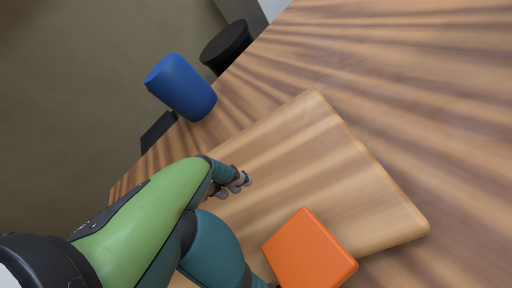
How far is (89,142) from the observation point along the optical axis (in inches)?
82.38

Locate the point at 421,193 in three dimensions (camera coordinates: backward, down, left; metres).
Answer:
(-0.194, 0.052, -0.172)

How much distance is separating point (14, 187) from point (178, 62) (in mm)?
2847

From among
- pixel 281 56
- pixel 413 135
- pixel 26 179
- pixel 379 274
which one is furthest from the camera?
pixel 26 179

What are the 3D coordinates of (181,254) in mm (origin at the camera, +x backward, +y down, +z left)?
(-84, 50, 34)

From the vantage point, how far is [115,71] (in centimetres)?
191.9

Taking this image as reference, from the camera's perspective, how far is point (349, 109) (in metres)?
0.294

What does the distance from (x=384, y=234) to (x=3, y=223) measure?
353.7 cm

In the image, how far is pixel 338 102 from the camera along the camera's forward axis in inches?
12.33

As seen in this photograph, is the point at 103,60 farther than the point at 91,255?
Yes

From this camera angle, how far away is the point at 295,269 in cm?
17.7

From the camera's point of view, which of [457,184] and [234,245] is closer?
[234,245]

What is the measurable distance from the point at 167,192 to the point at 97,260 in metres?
0.035

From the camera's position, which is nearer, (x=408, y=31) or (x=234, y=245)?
(x=234, y=245)

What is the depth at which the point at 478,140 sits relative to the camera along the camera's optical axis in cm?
19.2

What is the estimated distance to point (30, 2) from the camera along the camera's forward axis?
1469 millimetres

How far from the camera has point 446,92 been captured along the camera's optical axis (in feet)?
0.760

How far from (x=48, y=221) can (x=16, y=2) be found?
2.291 metres

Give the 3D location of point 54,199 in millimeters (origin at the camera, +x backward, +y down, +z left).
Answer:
(-2182, 650, 2361)

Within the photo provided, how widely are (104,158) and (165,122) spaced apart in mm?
1233

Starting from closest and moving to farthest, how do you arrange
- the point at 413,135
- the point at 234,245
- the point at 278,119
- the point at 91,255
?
1. the point at 91,255
2. the point at 234,245
3. the point at 413,135
4. the point at 278,119

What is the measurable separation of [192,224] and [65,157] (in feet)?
9.342

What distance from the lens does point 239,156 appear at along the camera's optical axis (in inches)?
13.30
